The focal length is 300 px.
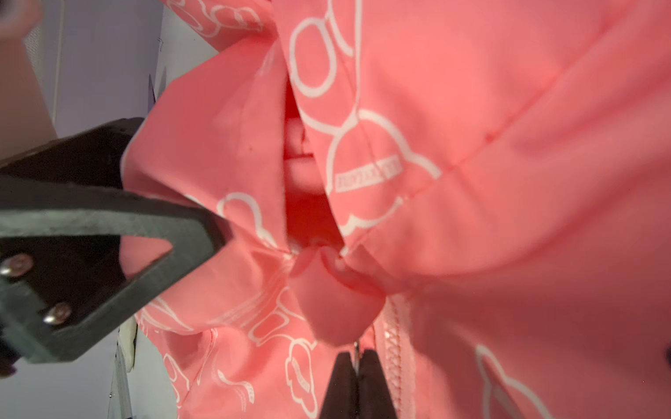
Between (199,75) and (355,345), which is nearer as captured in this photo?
(355,345)

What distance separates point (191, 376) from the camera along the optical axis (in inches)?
8.44

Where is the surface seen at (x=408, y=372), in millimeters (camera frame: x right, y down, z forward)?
(26, 54, 105)

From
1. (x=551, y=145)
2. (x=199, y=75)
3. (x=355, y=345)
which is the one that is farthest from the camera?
(x=199, y=75)

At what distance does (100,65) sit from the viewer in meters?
0.506

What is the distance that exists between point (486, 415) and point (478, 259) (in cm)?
4.5

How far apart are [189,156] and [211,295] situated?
0.192 ft

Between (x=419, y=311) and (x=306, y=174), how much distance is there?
61 millimetres

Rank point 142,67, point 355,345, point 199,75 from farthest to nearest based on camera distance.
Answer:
point 142,67
point 199,75
point 355,345

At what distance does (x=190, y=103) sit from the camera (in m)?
0.133

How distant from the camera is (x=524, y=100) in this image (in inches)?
2.45

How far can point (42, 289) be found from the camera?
0.409 feet

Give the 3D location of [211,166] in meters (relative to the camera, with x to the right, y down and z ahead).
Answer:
(-0.047, -0.015, 0.117)

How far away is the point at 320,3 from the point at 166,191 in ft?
0.288

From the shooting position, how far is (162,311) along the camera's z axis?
147 mm

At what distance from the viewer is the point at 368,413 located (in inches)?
2.73

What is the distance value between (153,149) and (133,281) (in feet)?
0.166

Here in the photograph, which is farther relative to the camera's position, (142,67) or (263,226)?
(142,67)

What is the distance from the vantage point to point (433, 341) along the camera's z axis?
100 millimetres

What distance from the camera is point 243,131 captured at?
0.118 meters

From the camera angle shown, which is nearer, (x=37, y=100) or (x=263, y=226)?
(x=263, y=226)

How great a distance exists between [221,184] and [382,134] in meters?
0.063

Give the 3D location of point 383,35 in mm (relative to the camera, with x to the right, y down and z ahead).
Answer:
(13, -44, 78)
